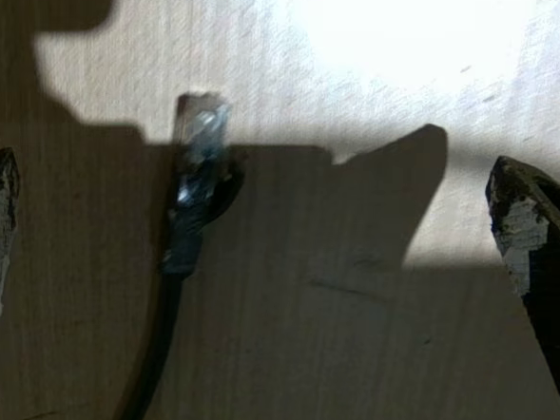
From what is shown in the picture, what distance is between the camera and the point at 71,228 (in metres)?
0.16

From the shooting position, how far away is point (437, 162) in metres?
0.16

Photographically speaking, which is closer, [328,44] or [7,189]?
[7,189]

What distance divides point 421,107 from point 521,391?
0.302ft

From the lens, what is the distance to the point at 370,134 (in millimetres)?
153

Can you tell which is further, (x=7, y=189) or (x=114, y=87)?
(x=114, y=87)

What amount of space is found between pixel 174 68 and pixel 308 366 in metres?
0.09

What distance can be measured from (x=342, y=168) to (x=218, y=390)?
0.249 ft

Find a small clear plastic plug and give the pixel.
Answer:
(200, 134)

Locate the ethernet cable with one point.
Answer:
(154, 323)

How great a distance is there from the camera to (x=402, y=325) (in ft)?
0.58

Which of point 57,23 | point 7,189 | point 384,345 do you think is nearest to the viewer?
point 7,189

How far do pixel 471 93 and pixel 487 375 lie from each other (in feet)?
0.27

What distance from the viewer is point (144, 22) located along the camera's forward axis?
13.7cm

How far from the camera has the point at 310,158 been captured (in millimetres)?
154

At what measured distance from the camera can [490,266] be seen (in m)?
0.17

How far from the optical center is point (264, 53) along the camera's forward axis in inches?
5.59

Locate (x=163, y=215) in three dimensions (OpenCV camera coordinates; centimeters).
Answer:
(-3.0, 0.1, 15.5)

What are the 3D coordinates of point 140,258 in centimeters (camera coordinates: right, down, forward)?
(-3.8, 1.3, 16.1)
